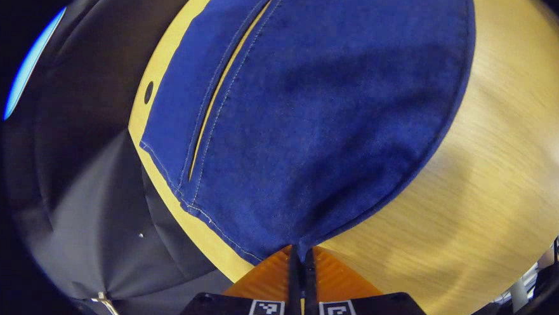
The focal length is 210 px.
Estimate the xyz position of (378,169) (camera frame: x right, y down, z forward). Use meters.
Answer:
(0.055, 0.008, 0.104)

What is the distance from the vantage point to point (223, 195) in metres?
0.175

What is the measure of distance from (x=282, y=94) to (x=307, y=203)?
0.288ft

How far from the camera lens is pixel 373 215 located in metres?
0.106

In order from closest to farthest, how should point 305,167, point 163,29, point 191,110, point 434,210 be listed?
1. point 434,210
2. point 305,167
3. point 191,110
4. point 163,29

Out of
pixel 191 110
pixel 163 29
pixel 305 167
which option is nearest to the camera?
pixel 305 167

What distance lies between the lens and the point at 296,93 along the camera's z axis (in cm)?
13.2

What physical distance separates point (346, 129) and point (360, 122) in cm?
1.0

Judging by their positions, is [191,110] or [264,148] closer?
[264,148]

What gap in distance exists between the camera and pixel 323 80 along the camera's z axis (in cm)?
11.9

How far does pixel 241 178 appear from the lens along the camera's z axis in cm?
16.3

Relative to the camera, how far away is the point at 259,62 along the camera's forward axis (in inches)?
5.74

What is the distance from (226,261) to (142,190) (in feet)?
1.422

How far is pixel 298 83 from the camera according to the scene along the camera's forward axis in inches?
5.11

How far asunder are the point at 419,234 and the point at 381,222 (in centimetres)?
2.6

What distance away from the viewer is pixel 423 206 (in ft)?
0.292

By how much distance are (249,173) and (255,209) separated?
0.033 meters

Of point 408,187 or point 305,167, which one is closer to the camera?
point 408,187

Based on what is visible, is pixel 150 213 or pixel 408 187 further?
pixel 150 213

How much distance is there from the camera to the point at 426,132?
0.282 ft

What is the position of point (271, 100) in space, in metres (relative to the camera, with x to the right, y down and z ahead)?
(-0.007, -0.047, 0.144)

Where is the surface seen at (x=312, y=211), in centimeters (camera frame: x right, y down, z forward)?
(2.1, 4.0, 12.9)

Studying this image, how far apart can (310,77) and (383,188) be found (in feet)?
0.300
